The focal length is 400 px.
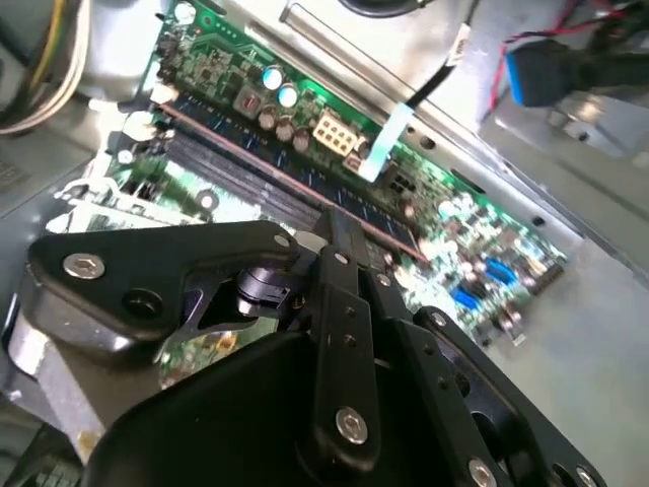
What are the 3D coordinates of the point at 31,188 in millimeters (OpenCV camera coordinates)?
(-120, -23, 164)

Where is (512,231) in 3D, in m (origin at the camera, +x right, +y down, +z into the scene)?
(0.106, -0.006, 0.224)

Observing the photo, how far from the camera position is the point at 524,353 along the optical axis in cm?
23.4

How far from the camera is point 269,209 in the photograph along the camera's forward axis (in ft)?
0.684

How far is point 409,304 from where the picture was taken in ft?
0.814

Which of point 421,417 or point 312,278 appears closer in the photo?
point 421,417

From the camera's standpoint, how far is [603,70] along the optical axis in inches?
5.10

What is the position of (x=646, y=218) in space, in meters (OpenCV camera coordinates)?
(0.084, -0.006, 0.104)

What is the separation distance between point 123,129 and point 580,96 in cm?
19.0

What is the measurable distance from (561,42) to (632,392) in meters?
0.153

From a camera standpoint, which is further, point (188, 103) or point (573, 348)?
point (573, 348)

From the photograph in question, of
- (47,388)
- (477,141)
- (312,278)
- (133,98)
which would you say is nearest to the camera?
(47,388)

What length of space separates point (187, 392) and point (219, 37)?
15.7 cm

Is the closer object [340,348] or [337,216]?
[340,348]

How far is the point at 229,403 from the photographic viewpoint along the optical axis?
0.065m

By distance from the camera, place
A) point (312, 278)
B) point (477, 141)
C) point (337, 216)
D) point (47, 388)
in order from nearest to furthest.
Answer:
1. point (47, 388)
2. point (312, 278)
3. point (337, 216)
4. point (477, 141)

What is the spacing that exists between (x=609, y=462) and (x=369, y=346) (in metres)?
0.162

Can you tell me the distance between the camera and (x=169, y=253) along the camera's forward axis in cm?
8.4

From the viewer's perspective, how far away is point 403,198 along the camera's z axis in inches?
8.21

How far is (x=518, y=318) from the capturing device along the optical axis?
242mm

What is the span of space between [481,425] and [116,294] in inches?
3.34

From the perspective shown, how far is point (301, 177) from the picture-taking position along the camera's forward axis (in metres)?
0.179

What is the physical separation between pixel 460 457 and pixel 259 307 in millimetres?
62
